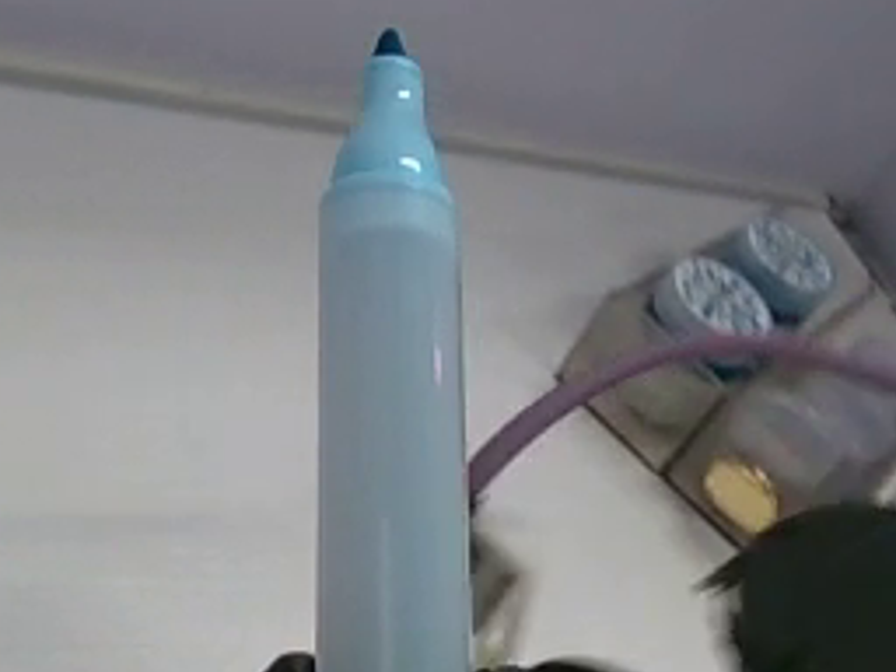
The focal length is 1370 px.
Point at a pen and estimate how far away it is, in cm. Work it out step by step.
Location: (390, 484)
Edge pixels: (320, 526), (467, 526)
Apparent span = 467 - 320 = 147 px
Real span ≈ 1.3 cm
Depth = focal length · real span / apparent span = 1370 · 1.3 / 147 = 12.1 cm
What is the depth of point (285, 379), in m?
0.64
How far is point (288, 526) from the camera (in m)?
0.59
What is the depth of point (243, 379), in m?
0.63
